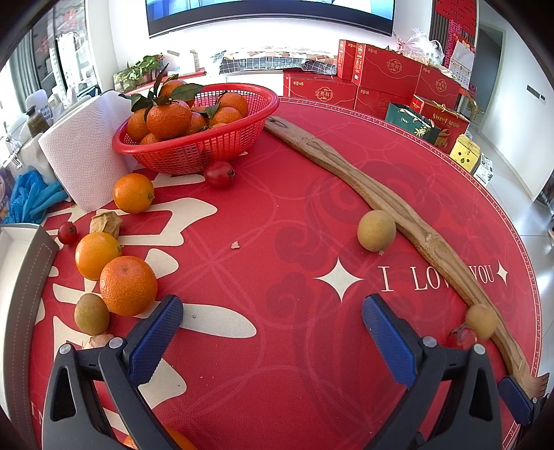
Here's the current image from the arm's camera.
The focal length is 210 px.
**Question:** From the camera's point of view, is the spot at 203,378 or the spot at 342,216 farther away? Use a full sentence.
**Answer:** Seen from the camera, of the spot at 342,216 and the spot at 203,378 the further one is the spot at 342,216.

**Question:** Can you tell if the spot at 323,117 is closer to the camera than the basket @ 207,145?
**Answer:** no

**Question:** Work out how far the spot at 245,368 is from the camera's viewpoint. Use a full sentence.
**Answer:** In camera coordinates, the spot at 245,368 has a depth of 9 centimetres.

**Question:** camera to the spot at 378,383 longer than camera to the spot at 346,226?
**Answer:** no

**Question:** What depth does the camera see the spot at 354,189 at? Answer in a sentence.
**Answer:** The distance from the camera to the spot at 354,189 comes out to 17 centimetres.

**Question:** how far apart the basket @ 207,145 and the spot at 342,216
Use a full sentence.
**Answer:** The basket @ 207,145 and the spot at 342,216 sit about 11 centimetres from each other.

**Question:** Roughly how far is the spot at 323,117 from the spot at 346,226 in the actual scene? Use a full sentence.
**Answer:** The distance of the spot at 323,117 from the spot at 346,226 is about 20 centimetres.

